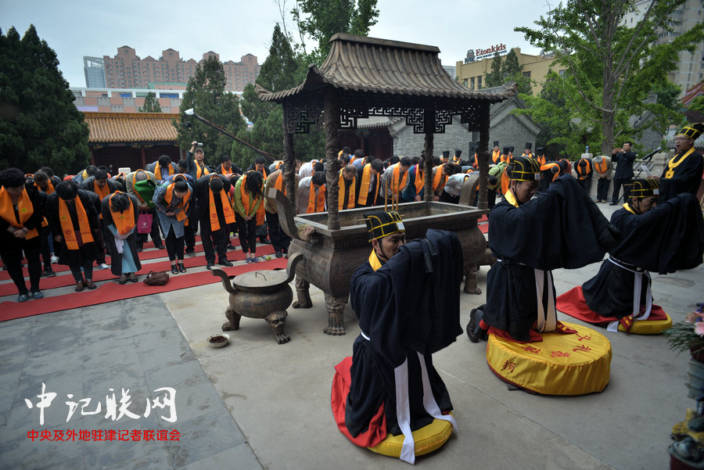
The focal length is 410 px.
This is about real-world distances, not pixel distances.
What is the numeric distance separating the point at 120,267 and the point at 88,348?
96.0 inches

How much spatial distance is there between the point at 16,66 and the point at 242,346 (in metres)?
13.1

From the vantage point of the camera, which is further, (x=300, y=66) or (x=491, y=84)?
(x=491, y=84)

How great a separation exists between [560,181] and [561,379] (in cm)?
162

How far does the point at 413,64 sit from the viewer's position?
19.5 feet

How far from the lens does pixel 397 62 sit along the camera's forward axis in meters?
5.80

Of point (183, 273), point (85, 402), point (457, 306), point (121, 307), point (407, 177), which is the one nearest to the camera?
point (457, 306)

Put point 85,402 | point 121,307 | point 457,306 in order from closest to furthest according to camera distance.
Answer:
point 457,306 < point 85,402 < point 121,307

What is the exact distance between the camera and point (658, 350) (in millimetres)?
4121

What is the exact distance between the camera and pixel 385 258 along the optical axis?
289 cm

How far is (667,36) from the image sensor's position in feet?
185

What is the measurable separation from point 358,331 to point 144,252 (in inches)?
229

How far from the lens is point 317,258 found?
4941mm

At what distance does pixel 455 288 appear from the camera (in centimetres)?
273

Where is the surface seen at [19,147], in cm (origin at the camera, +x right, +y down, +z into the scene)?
(-962, -253, 1192)

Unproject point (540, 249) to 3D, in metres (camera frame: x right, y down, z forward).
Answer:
(1.59, 0.12, 3.46)

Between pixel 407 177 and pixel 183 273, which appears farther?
pixel 407 177

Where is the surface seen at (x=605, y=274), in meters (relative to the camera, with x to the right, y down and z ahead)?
(2.94, 0.46, 4.78)

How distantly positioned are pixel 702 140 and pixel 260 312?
659 inches

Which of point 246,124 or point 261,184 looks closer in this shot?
point 261,184

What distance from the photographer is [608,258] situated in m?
4.80

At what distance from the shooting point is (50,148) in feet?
41.4

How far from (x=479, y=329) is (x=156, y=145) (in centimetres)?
2145
